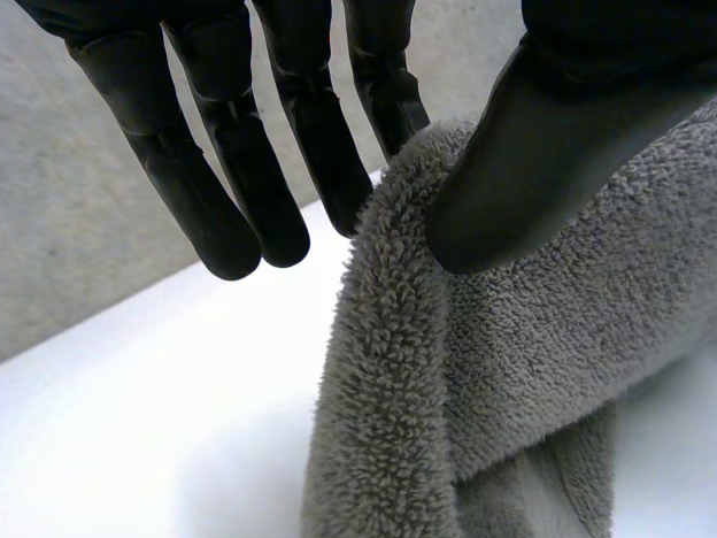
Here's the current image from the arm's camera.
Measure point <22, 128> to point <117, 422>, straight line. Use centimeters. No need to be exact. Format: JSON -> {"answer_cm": 39}
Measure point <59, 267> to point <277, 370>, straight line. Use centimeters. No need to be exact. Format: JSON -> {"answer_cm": 39}
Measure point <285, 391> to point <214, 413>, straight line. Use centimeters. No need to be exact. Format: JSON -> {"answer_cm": 6}
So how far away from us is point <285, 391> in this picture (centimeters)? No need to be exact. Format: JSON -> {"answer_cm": 36}
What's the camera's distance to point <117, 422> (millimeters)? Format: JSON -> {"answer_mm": 386}
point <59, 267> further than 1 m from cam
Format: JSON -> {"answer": false}
